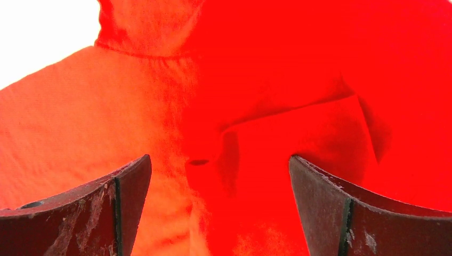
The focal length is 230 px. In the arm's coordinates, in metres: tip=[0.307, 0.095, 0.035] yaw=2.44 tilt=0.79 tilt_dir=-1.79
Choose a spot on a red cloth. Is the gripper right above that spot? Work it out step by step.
Red cloth: at (218, 86)
Going straight down, the gripper lands at: (228, 155)
Offset right in the image ≈ -0.007 m
Offset up in the image ≈ 0.047 m
Image right, in the arm's axes = (cos(yaw), sin(yaw)) = (cos(2.44), sin(2.44)) = (-0.764, 0.645)
Image up, in the arm's axes = (-sin(yaw), cos(yaw)) = (-0.645, -0.764)
Move = offset right · image right + offset up · image up = -0.007 · (-0.764, 0.645) + 0.047 · (-0.645, -0.764) = (-0.025, -0.040) m
Goal = tip + move = (0.307, 0.095) + (-0.025, -0.040) = (0.282, 0.055) m
Distance to move = √((-0.025)² + (-0.040)²) = 0.047 m
Lined up (within 0.02 m)? 0.047 ≥ 0.02, so no
